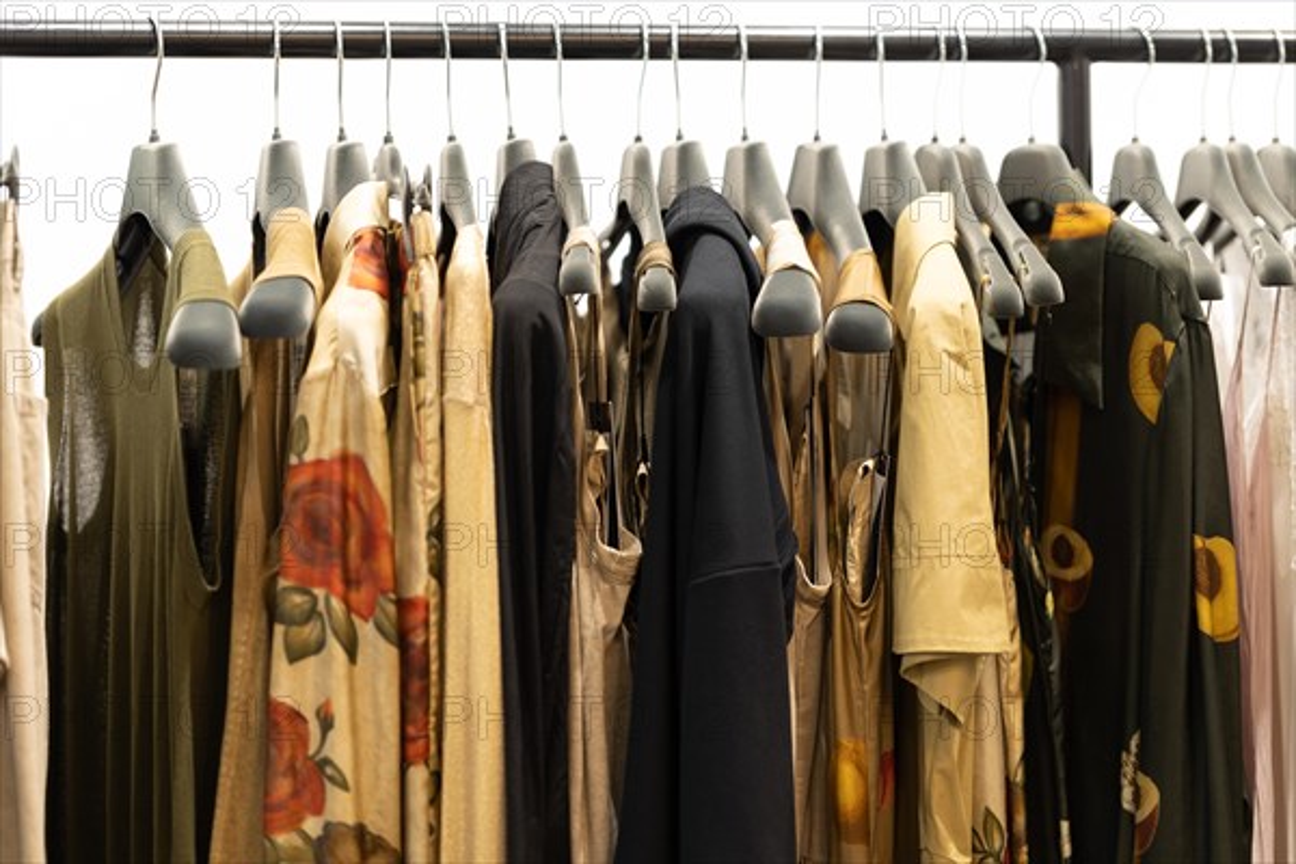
[INFO] viewer distance to the gray plastic hanger at (171, 221): 1.99 m
[INFO] greater camera distance (the hanger hook at (156, 78), the spot at (234, 169)): The spot at (234, 169)
[INFO] the hanging garment at (342, 571) camera depth: 1.87 m
[INFO] the spot at (996, 197) distance to camera: 2.10 m
